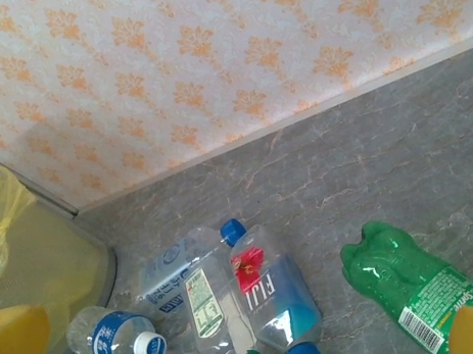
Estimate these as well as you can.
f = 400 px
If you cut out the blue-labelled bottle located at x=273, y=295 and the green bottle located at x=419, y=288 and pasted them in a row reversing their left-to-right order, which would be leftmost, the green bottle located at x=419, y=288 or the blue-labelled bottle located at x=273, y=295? the green bottle
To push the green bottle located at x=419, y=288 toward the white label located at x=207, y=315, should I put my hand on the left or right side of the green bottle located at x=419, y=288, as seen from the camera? right
